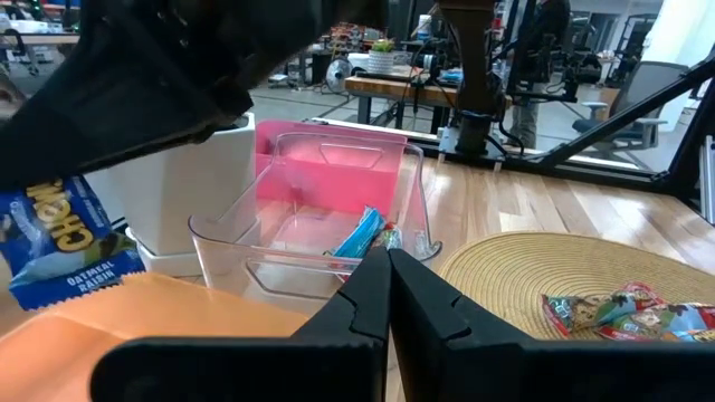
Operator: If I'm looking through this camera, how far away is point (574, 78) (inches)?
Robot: 59.8 inches
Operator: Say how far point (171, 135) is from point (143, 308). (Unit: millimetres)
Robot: 199 millimetres
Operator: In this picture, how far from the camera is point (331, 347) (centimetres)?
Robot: 3.4 centimetres
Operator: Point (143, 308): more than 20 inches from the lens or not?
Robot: no
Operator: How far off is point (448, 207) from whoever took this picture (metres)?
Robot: 0.537 metres
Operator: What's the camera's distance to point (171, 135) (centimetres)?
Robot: 13.9 centimetres
